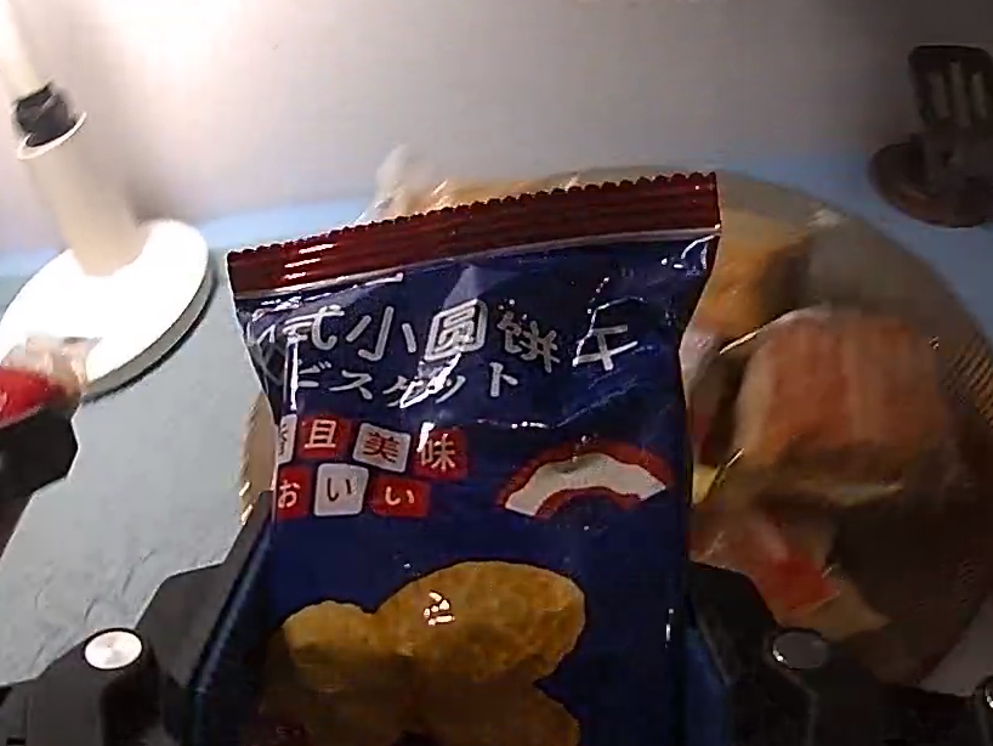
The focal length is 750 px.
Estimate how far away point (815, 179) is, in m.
0.438
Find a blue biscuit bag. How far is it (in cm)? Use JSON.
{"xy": [476, 553], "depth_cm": 9.2}
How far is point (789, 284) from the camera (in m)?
0.251
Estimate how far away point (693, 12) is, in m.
0.404
